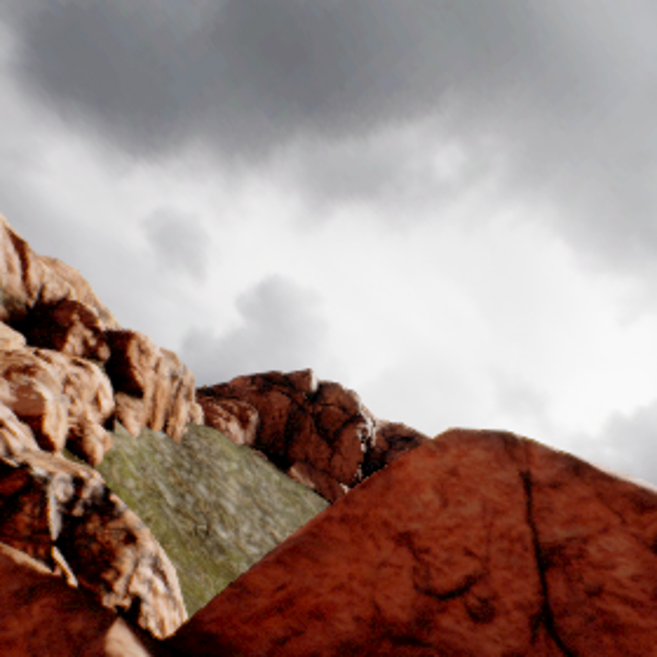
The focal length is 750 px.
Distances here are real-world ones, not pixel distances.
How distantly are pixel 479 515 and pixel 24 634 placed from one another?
1255cm

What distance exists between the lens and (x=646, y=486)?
21832mm

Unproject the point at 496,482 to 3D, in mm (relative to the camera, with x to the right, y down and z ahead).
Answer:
(5144, 4765, 22327)

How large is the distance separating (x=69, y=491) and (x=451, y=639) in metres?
11.3

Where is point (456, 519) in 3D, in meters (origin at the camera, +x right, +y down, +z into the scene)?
(3.76, 5.66, 21.33)

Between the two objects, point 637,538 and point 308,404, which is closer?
point 637,538

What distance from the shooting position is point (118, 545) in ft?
68.3

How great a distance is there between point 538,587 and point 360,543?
509 cm

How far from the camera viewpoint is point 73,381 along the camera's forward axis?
145ft

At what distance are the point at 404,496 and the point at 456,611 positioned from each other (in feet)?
12.4

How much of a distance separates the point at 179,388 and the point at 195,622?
3677 centimetres

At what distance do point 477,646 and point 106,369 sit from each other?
37.5 metres

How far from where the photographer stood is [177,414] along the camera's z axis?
5485cm

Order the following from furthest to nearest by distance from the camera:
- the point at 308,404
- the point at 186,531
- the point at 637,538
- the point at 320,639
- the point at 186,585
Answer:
the point at 308,404 → the point at 186,531 → the point at 186,585 → the point at 637,538 → the point at 320,639

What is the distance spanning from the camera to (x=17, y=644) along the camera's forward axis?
14011mm

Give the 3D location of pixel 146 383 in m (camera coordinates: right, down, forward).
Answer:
(-12.36, 4.04, 51.87)

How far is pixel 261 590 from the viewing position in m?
19.8

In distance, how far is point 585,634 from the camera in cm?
1856

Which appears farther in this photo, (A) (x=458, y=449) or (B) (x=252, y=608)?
(A) (x=458, y=449)

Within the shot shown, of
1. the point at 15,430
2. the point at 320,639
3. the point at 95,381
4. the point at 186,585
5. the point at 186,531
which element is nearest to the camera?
the point at 320,639

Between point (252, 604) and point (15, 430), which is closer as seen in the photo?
point (252, 604)

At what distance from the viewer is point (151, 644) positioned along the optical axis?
543 inches

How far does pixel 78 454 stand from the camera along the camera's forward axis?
40525 millimetres
